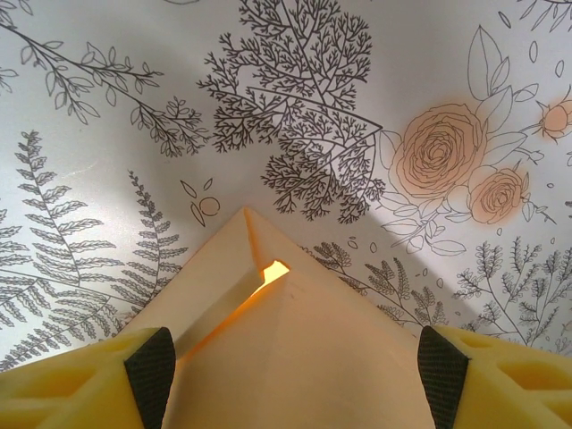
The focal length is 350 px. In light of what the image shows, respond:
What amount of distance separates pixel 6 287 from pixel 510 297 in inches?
9.19

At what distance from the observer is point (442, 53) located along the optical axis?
0.388 ft

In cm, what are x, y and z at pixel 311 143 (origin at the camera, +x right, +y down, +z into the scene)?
(0.8, -2.5, 12.2)

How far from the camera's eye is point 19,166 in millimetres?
104

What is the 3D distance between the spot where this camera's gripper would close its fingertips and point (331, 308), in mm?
39

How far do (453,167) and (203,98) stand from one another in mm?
101

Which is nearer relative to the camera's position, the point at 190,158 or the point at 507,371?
the point at 507,371

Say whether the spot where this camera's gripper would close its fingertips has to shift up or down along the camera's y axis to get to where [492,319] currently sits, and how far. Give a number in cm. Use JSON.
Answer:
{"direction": "down", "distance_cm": 2.5}

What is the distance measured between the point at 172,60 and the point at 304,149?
0.05 m

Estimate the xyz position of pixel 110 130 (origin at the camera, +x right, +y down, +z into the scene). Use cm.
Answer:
(-5.4, -2.6, 10.5)

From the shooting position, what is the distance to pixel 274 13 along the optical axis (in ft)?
0.33

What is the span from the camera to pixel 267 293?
0.12 meters

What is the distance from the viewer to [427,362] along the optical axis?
0.290ft

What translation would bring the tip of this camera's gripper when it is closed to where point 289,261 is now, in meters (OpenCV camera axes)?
(-0.002, -0.018, 0.033)

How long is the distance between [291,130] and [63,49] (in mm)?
69

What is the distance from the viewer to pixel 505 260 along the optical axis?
0.18 m

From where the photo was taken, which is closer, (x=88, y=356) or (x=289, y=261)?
(x=88, y=356)

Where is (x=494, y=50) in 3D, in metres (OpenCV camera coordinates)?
(0.073, -0.058, 0.122)

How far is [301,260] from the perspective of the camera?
0.444 ft

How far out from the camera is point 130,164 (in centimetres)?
11.1

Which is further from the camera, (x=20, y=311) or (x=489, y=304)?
(x=489, y=304)

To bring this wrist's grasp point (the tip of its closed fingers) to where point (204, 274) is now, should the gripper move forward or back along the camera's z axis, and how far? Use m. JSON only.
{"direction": "forward", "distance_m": 0.025}

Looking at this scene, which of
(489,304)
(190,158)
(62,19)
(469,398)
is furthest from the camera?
(489,304)

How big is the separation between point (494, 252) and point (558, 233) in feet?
0.12

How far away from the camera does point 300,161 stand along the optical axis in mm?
124

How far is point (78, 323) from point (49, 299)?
1.4 centimetres

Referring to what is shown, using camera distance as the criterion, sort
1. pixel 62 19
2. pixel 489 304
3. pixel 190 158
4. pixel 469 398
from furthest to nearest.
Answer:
pixel 489 304
pixel 190 158
pixel 62 19
pixel 469 398
